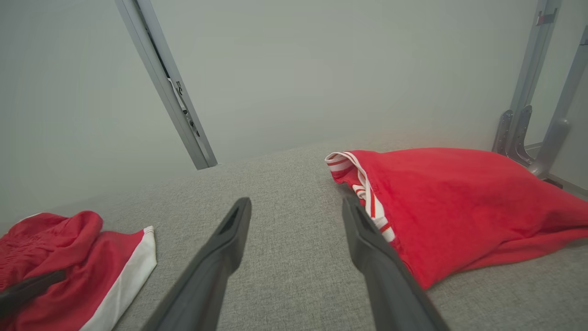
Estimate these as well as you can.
[request] Given the surface at [379, 205] and the surface at [67, 123], return the one farther from the camera.
A. the surface at [379, 205] B. the surface at [67, 123]
[reply] B
[request] How much further from the lens than the surface at [373, 269] is the surface at [114, 150]?
A. 609 mm B. 372 mm
[reply] A
[request] What's the z-distance of the surface at [289, 174] from the camera?
A. 178 mm B. 339 mm C. 94 mm D. 49 mm
[reply] B
